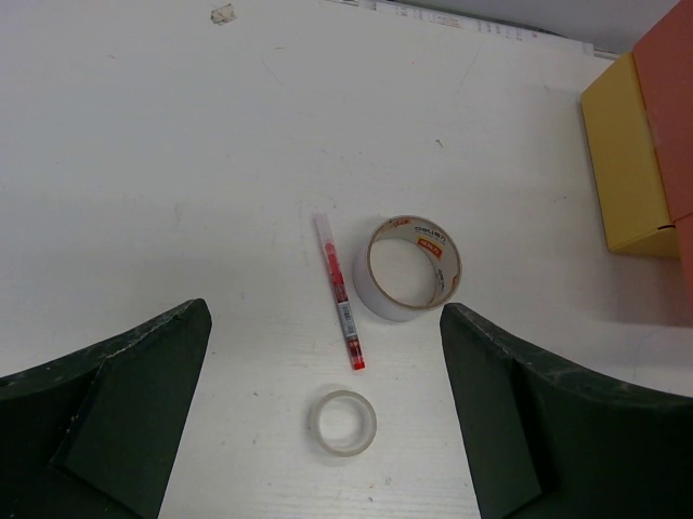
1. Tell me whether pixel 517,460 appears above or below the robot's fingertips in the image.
below
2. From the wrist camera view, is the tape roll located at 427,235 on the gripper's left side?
no
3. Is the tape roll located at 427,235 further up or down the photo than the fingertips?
up
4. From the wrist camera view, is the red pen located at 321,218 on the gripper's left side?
yes
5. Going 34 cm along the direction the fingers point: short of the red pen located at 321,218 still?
no
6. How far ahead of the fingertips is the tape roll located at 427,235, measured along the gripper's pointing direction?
approx. 0.179 m
